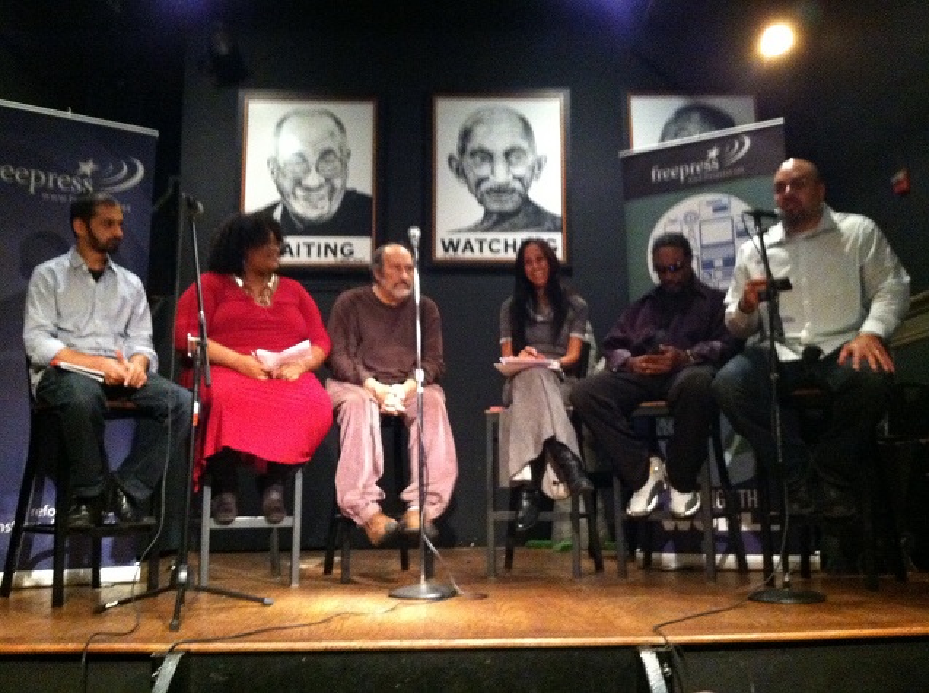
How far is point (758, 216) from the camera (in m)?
2.85
